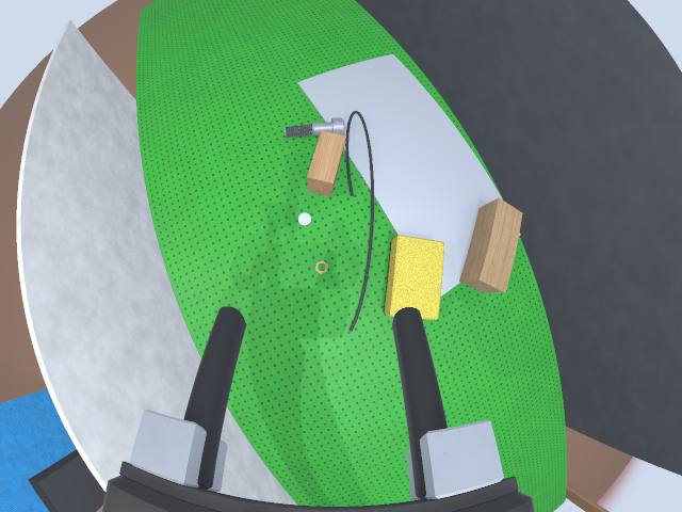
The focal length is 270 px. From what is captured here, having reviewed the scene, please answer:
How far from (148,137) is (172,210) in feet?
0.55

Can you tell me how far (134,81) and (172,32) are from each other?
1.66m

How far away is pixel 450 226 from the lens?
37.9 centimetres

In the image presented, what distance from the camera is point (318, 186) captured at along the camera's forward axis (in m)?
0.34

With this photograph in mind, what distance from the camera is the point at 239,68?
0.39 m

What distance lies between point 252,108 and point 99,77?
0.75 metres

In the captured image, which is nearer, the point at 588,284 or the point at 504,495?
the point at 504,495

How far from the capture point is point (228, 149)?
36.6 cm

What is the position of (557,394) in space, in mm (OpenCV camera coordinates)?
(448, 285, 366)

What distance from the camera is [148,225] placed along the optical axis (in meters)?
0.68

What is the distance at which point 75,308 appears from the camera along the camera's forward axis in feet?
0.95

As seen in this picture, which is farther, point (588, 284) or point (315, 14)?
point (588, 284)

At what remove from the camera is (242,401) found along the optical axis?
1.065 ft

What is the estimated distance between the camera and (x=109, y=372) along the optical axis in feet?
1.03

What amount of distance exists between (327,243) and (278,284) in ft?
0.28

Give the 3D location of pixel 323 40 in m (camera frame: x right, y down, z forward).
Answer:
(-0.035, -0.433, 0.410)

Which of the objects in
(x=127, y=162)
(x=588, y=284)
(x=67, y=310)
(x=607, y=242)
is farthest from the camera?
(x=127, y=162)

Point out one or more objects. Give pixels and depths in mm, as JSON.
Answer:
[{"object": "bolt", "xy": [317, 128], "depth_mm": 354}, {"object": "sponge", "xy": [415, 275], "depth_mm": 326}, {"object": "coin", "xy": [304, 219], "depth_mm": 361}, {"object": "block", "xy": [325, 163], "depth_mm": 321}, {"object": "nut", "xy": [324, 264], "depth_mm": 350}]
